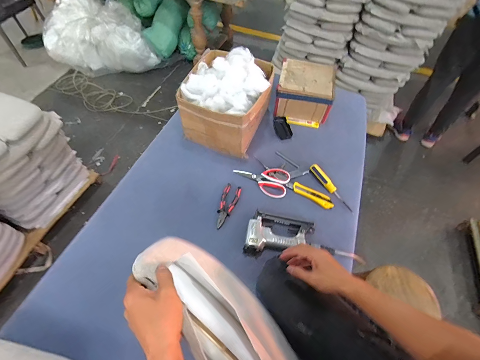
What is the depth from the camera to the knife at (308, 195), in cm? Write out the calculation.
Edge pixels: (289, 183), (333, 207)
Actual size across the view ≈ 16.6 cm
Size in pixels = √((333 − 289)² + (207 − 183)²) = 50 px
Focal length ≈ 240 px
Depth = focal length × actual size / size in pixels = 240 × 16.6 / 50 = 79.7 cm
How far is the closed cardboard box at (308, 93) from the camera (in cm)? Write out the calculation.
Edge pixels: (312, 62), (301, 126)
Actual size across the view ≈ 26.4 cm
Size in pixels = √((312 − 301)² + (126 − 62)²) = 65 px
Depth = focal length × actual size / size in pixels = 240 × 26.4 / 65 = 97.5 cm
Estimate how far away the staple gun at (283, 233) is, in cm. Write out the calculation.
Edge pixels: (246, 230), (313, 230)
Actual size across the view ≈ 19.4 cm
Size in pixels = 313 − 246 = 67 px
Depth = focal length × actual size / size in pixels = 240 × 19.4 / 67 = 69.5 cm
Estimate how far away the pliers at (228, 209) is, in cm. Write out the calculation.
Edge pixels: (230, 184), (217, 229)
Actual size across the view ≈ 14.8 cm
Size in pixels = √((230 − 217)² + (229 − 184)²) = 47 px
Depth = focal length × actual size / size in pixels = 240 × 14.8 / 47 = 75.6 cm
